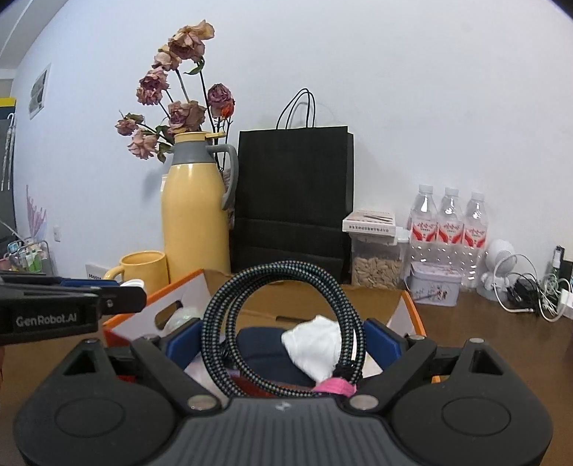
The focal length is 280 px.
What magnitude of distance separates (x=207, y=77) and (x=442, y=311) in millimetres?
851

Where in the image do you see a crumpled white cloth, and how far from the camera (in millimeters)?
[315, 345], 266 millimeters

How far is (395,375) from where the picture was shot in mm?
64

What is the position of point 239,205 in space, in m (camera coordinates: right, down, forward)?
(-0.107, -0.064, 0.626)

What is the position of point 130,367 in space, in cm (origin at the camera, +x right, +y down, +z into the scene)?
(-5.3, 4.4, 7.4)

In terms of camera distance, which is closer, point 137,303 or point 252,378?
point 252,378

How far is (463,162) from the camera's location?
0.525 m

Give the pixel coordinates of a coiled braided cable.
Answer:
(283, 323)

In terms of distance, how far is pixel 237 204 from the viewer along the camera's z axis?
0.628 metres

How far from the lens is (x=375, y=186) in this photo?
0.614 metres

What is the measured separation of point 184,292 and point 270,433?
377mm

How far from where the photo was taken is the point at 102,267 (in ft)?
3.503

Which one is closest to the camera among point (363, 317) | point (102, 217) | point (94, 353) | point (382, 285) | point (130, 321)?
point (94, 353)

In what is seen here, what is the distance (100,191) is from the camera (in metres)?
0.979

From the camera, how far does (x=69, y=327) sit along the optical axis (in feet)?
0.272

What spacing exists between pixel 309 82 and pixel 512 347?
0.707 meters

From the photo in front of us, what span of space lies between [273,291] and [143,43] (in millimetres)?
1058

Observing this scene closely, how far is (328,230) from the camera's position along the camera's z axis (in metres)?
0.550

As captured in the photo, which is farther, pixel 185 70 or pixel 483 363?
pixel 185 70
